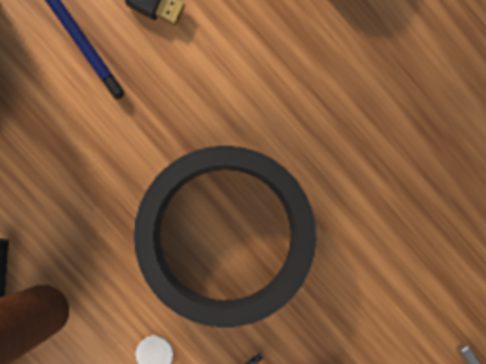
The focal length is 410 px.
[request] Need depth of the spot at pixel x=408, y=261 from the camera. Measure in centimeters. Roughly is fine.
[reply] Approx. 24 cm.
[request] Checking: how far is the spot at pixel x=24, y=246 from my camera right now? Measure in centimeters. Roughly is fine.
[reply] Approx. 23 cm.
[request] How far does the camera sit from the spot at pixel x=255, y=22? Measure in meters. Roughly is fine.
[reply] Approx. 0.25 m.
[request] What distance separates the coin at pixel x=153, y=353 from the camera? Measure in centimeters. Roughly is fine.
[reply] Approx. 23 cm.
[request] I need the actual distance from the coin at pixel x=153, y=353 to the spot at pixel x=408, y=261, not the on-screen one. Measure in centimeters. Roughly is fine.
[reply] Approx. 16 cm.
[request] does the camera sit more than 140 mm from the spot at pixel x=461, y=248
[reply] Yes.
